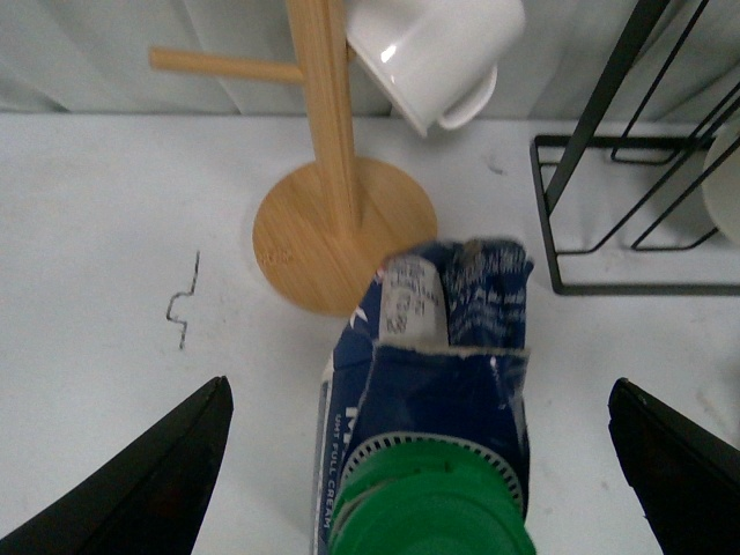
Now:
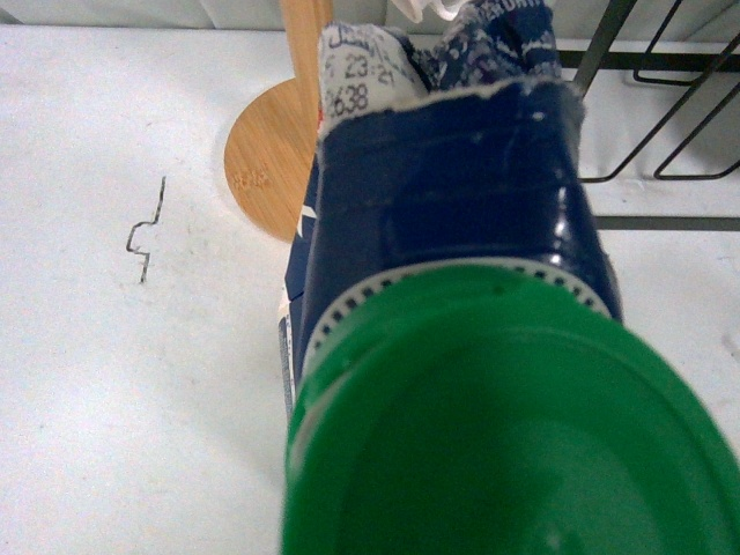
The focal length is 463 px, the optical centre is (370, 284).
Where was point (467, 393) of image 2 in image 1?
moved
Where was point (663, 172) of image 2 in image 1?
[640, 245]
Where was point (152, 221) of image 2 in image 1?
[188, 292]
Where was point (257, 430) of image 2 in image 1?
[285, 484]
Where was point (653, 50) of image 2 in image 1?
[629, 133]
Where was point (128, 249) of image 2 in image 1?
[168, 318]
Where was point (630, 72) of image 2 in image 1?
[611, 151]
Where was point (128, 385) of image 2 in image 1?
hidden
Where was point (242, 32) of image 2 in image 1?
[264, 118]
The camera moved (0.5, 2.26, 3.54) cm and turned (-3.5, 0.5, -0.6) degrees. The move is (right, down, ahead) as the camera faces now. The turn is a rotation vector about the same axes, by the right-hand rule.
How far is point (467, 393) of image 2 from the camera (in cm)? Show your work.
In image 1: it moved, so can't triangulate
Depth by eye ≈ 6.2 cm
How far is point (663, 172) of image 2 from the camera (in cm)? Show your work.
In image 1: (640, 245)
Lens distortion: small
Corrected for the turn = (640, 245) rotated by (3.5, -0.5, 0.6) degrees = (637, 219)
Parallax in y = 219 − 172 = 47 px
Pixels from centre = 219 − 284 = -65 px
Depth = (focal length × move down − pixels from centre × move ahead) / parallax = (463 × 2.26 − (-65) × 3.54) / 47 = (1046.38 − (-230.1)) / 47 = 1276.48 / 47 = 27.2 cm
